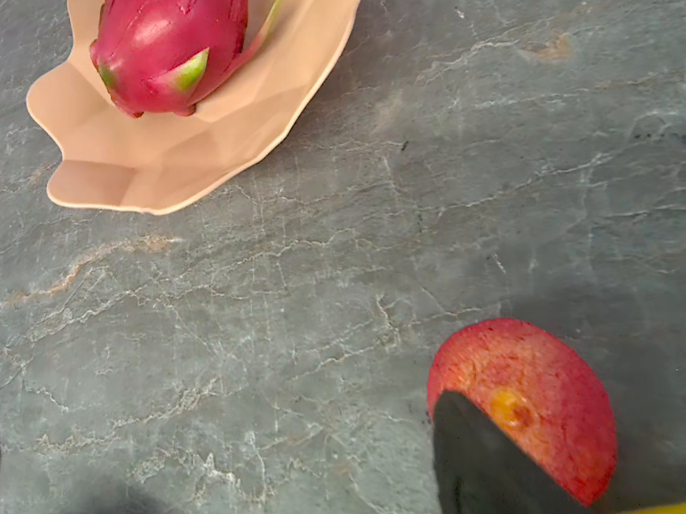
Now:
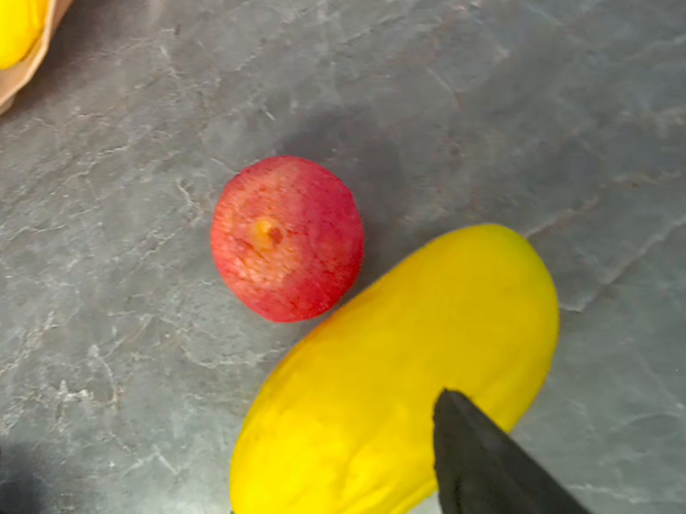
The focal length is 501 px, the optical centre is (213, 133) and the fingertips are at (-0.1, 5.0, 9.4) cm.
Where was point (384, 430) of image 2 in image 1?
out of view
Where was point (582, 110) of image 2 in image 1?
out of view
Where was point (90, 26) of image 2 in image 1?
[310, 116]
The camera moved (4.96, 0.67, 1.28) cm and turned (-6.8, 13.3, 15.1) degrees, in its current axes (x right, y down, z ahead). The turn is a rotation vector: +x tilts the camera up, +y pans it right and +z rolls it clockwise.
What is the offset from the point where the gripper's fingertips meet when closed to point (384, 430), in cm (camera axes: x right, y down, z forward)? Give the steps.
Match in image 1: out of view, so can't triangulate
Depth ≈ 13.5 cm
Right of the camera ≈ 4.6 cm
Down from the camera ≈ 7.5 cm
Offset = (right, down, depth) − fingertips = (4.6, 7.5, 13.5) − (-0.1, 5.0, 9.4) = (4.7, 2.5, 4.1) cm
Would the fingertips close on that exact spot? no
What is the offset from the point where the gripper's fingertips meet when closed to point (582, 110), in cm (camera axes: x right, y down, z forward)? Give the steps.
Match in image 1: out of view, so can't triangulate
Depth ≈ 17.0 cm
Right of the camera = (x − centre x) × depth / focal length = (582 − 213) × 17.0 / 501 = 12.5 cm
Down from the camera = (y − centre y) × depth / focal length = (110 − 133) × 17.0 / 501 = -0.8 cm
Offset = (right, down, depth) − fingertips = (12.5, -0.8, 17.0) − (-0.1, 5.0, 9.4) = (12.6, -5.8, 7.6) cm
Would the fingertips close on that exact spot? no
